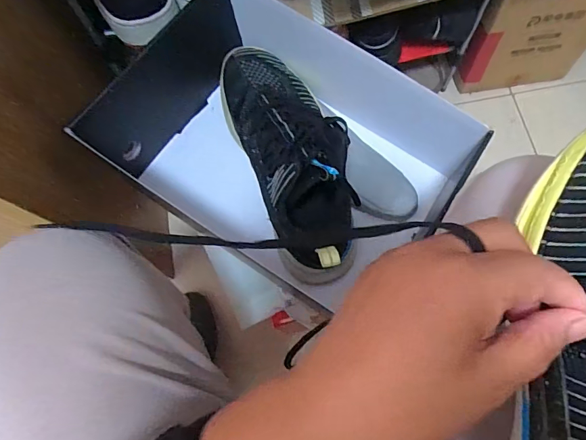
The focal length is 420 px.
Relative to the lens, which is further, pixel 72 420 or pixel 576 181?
pixel 72 420

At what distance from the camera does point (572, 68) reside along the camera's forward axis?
754mm

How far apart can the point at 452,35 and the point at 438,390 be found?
2.235 feet

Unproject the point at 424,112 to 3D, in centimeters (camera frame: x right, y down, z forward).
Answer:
(14.3, -11.7, 44.0)

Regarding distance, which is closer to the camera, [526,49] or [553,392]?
[553,392]

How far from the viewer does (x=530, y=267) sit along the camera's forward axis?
6.31 inches

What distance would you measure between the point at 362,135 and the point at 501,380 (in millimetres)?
413

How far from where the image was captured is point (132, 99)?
0.495m

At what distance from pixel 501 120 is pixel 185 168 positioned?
59.9 cm

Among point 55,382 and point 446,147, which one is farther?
point 446,147

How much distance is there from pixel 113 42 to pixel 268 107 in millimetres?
263

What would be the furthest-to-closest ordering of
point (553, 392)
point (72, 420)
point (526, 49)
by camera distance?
point (526, 49) → point (72, 420) → point (553, 392)

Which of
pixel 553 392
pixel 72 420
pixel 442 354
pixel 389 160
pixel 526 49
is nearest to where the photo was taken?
pixel 442 354

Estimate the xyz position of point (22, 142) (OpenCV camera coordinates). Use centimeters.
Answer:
(-26.0, -7.6, 44.1)

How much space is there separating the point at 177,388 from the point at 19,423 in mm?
83

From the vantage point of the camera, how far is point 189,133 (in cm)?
54.8

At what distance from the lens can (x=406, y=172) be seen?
50.0 centimetres

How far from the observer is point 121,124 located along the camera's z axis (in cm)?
48.5

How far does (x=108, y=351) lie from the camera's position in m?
0.258

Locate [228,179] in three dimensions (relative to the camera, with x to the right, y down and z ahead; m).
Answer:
(-0.079, -0.051, 0.541)

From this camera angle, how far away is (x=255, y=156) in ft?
1.482

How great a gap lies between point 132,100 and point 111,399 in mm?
345

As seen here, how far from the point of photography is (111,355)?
25.9cm
